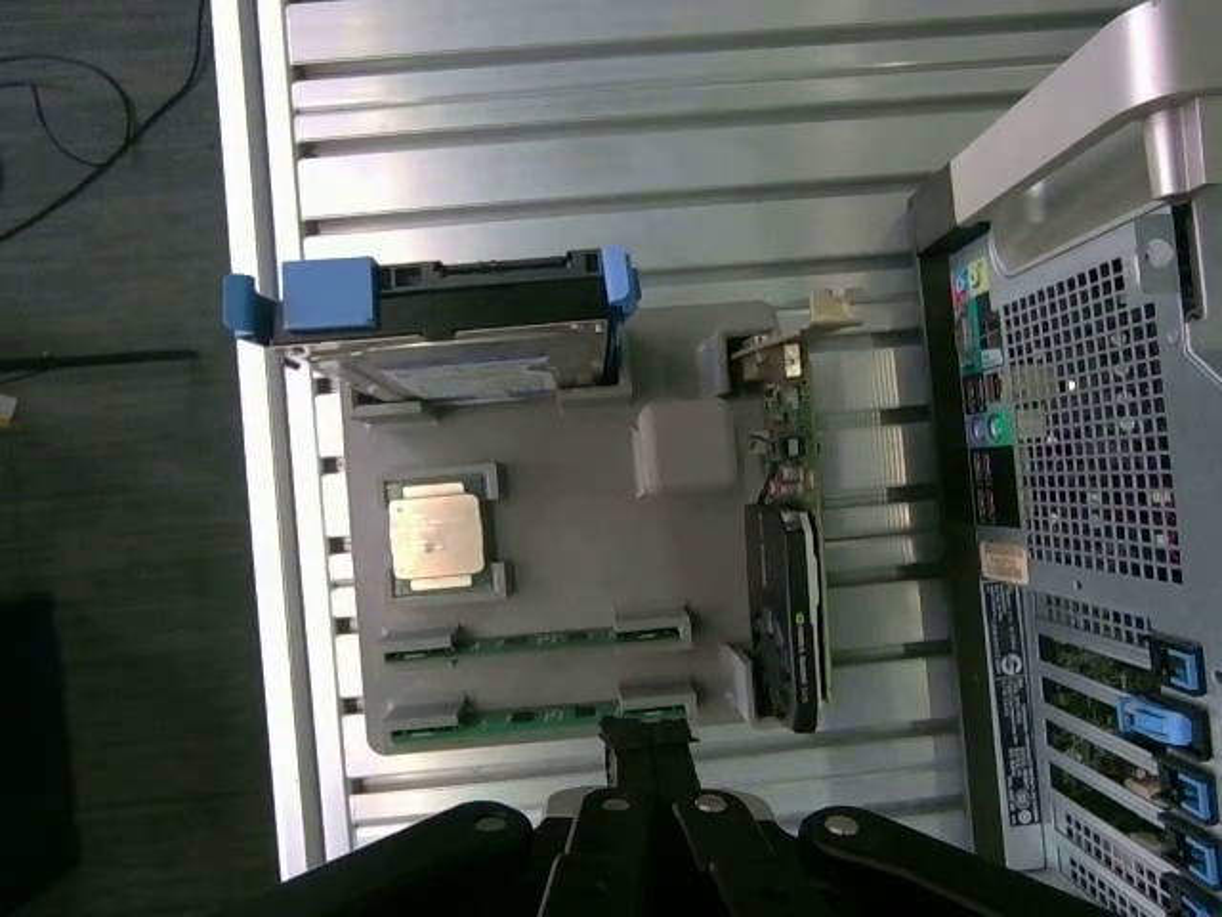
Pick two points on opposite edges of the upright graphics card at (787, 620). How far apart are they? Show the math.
True span ≈ 9.0 cm
Opposite edges: (781, 507), (794, 731)
Apparent span = √((794 − 781)² + (731 − 507)²) = 224 px
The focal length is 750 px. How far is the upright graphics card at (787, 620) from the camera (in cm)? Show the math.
Distance = focal length × true span ÷ apparent span = 750 × 9.0 ÷ 224 = 30.1 cm
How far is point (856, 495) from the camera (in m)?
0.381
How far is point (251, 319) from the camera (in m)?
0.212
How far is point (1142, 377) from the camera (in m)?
0.251
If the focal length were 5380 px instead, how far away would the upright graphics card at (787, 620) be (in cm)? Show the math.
Distance = focal length × true span ÷ apparent span = 5380 × 9.0 ÷ 224 = 216.2 cm
